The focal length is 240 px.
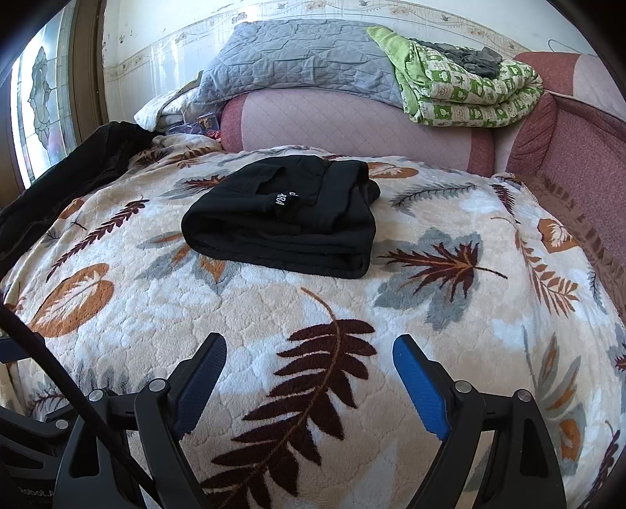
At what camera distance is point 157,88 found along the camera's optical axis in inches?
29.29

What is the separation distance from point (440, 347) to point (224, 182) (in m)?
0.253

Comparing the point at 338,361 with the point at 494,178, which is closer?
the point at 338,361

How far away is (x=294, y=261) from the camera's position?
8.14 inches

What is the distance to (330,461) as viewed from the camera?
0.305 feet

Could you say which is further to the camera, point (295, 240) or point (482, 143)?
point (482, 143)

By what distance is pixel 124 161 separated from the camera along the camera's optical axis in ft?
1.708

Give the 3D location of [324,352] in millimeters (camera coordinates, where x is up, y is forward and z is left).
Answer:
(-53, 147, -10)

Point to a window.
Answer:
[42,101]

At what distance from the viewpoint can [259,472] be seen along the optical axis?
0.287ft

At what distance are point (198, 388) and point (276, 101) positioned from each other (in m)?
0.661

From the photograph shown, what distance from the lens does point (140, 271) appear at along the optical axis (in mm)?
205

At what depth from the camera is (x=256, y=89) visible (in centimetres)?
52.4

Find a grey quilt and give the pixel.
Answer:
[288, 55]

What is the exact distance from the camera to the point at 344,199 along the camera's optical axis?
0.228 meters

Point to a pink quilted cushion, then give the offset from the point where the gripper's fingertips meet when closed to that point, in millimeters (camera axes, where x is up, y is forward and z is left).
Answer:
(352,121), offset (397, 374, -104)

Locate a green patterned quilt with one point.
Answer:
(469, 90)

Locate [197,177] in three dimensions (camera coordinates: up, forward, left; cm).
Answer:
(17.8, 40.8, 21.8)

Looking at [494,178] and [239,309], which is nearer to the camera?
[239,309]

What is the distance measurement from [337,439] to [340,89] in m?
0.673

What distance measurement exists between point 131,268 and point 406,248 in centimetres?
29.4
